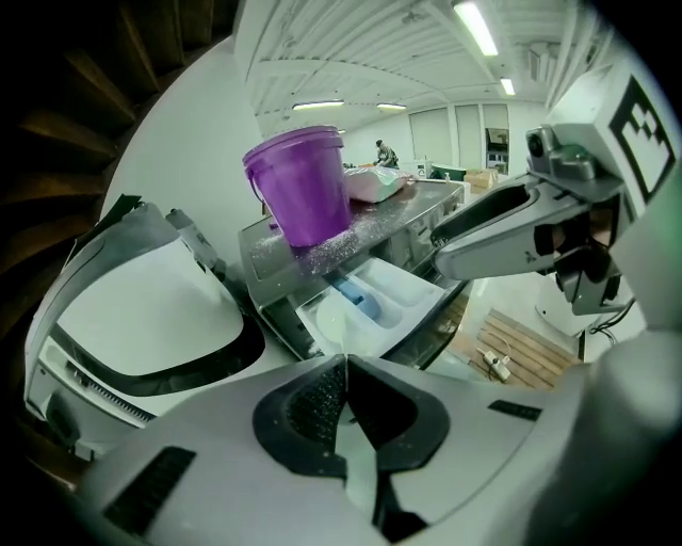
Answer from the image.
Depth reading at the blue insert at (360, 302) (inches)? Leave out the unit. 8.8
Between the spot at pixel (273, 260) and the blue insert at (360, 302), how far is it (inches)? Leave out the unit. 6.2
Tell me the distance from the viewpoint to the spot at pixel (399, 249). Measure in inches. Leave out the unit. 10.2
If I'm looking through this camera, how far away is the spot at pixel (390, 134) (inches)? Leave out the unit. 157.8
I'm trying to tell which is farther from the camera, the spot at pixel (258, 141) or the spot at pixel (350, 362). spot at pixel (258, 141)
The spot at pixel (273, 260) — depth (inches)? Leave out the unit. 10.1
